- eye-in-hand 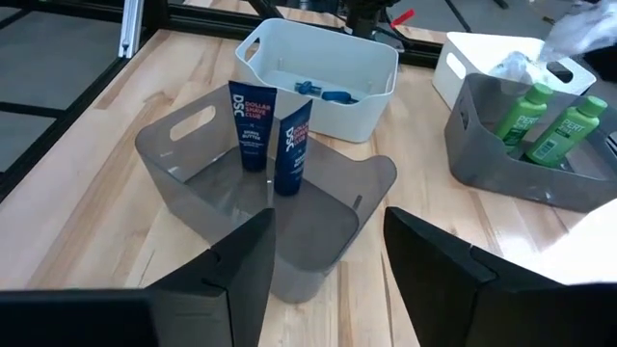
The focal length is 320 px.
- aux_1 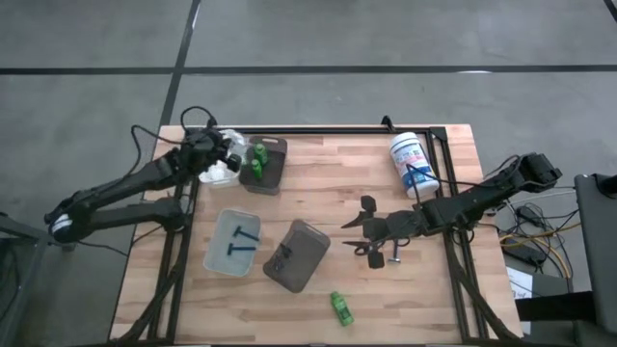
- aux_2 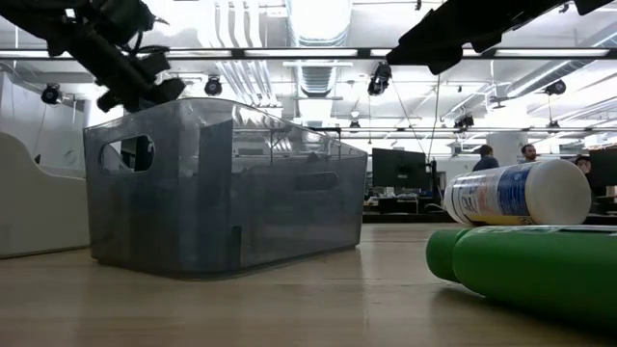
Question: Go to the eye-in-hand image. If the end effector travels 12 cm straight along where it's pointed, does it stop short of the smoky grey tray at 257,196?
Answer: yes

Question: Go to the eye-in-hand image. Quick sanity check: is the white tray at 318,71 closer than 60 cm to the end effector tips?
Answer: yes

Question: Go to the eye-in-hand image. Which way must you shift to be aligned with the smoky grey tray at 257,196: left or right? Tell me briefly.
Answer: Relative to the end effector, the smoky grey tray at 257,196 falls on the left.

